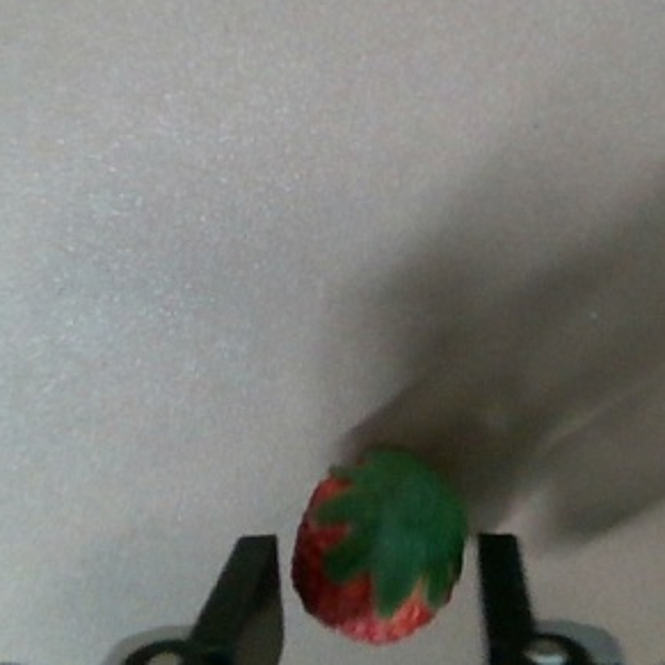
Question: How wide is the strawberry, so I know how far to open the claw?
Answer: ~2.9 cm

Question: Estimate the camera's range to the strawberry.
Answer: ~14.9 cm

